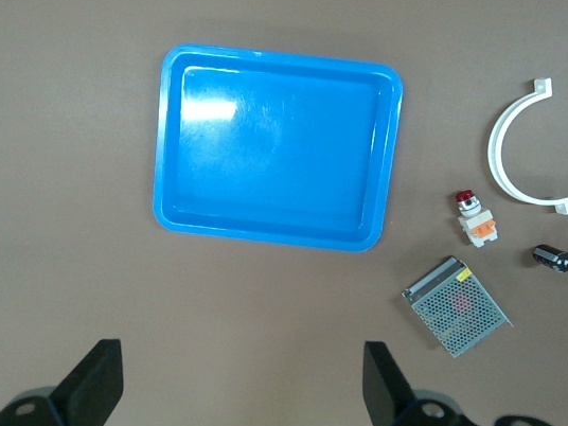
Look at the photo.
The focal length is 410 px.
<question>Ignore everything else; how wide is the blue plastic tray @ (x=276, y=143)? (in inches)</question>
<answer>13.0 inches.</answer>
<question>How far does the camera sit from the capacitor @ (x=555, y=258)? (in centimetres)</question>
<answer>57.7 centimetres.</answer>
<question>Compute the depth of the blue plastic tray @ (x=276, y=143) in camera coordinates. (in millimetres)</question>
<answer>604 millimetres.</answer>
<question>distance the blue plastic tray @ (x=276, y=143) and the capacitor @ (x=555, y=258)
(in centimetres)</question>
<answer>43.1 centimetres.</answer>
